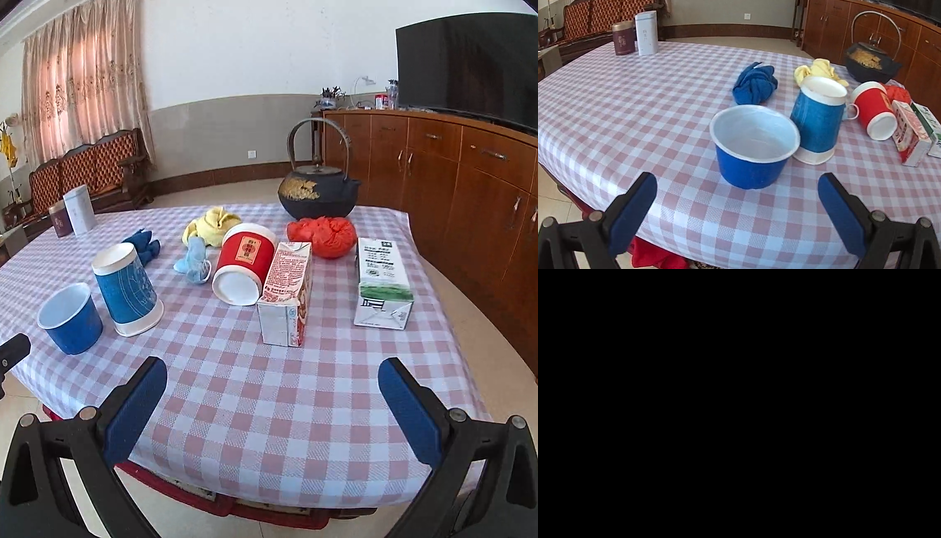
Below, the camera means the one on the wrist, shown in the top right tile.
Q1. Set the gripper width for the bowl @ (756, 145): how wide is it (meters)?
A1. Measured across, the bowl @ (756, 145) comes to 0.079 meters.

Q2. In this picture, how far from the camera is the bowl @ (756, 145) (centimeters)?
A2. From the viewpoint of this photo, the bowl @ (756, 145) is 21.4 centimeters away.

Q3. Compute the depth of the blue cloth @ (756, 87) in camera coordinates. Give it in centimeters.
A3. The depth of the blue cloth @ (756, 87) is 28.8 centimeters.

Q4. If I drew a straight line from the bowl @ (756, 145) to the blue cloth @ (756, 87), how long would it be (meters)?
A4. The distance of the bowl @ (756, 145) from the blue cloth @ (756, 87) is about 0.106 meters.

